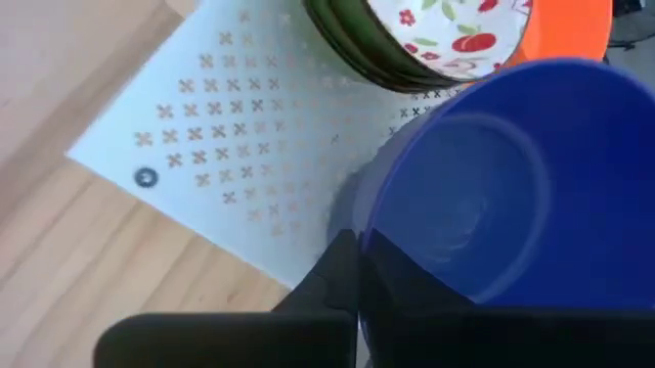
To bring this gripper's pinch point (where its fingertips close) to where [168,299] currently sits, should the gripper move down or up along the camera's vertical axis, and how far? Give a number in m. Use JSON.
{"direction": "down", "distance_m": 0.084}

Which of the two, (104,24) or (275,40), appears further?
(104,24)

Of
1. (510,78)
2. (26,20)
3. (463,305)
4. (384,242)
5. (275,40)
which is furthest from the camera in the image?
(26,20)

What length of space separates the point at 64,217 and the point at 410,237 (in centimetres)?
26.9

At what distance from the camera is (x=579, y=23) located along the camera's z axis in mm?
256

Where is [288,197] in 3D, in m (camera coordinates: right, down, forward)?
(-0.022, 0.006, 0.190)

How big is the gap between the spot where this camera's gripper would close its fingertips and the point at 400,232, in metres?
0.048

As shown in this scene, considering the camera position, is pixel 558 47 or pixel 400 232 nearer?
pixel 400 232

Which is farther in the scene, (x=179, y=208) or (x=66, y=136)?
(x=66, y=136)

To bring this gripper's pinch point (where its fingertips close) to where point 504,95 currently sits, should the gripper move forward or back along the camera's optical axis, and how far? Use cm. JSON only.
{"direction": "forward", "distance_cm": 1.9}

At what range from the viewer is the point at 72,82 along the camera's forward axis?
260mm

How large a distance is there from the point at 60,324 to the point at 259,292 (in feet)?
0.539

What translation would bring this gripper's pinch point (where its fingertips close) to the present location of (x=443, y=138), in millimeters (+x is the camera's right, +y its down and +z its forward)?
(40, -39, 34)

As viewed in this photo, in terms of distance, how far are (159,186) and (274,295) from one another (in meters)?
0.229

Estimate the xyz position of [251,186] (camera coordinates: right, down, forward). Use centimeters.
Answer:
(-4.0, 0.0, 17.9)

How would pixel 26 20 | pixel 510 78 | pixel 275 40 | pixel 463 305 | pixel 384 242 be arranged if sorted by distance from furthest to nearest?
pixel 26 20
pixel 275 40
pixel 510 78
pixel 384 242
pixel 463 305

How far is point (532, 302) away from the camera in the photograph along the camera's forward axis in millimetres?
156

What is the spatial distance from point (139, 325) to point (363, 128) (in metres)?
0.191

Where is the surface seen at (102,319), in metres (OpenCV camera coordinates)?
(-0.188, 0.112, 0.279)

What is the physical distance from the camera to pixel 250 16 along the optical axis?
174 mm

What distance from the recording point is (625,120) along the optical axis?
123 mm

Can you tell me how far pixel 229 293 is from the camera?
33.0cm

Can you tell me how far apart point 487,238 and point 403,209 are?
2.06 inches

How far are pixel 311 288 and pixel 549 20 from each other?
31.2cm

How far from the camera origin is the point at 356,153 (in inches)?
8.31

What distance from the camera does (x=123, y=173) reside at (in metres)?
0.149

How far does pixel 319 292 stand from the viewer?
64 millimetres
